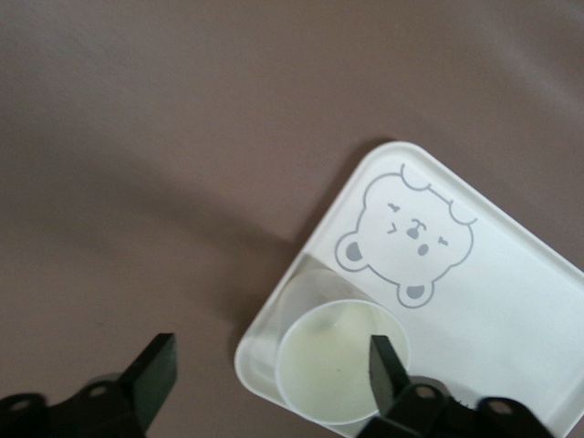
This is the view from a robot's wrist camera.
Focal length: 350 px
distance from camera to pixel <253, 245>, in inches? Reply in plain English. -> In this image, the depth of pixel <253, 245> is roughly 10.2in.
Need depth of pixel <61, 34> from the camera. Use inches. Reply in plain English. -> Relative to the camera, pixel <61, 34> sits at a depth of 8.6in.
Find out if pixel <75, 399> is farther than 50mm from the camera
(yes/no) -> yes
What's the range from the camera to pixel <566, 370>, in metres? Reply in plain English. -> From where the picture was taken, pixel <566, 370> is about 0.316m away.
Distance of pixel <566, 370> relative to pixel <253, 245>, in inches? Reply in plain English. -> Measured in 3D, the distance from pixel <253, 245> to pixel <566, 370> is 11.9in.
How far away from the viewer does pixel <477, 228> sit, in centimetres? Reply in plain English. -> Pixel <477, 228> is at a depth of 27.7cm.
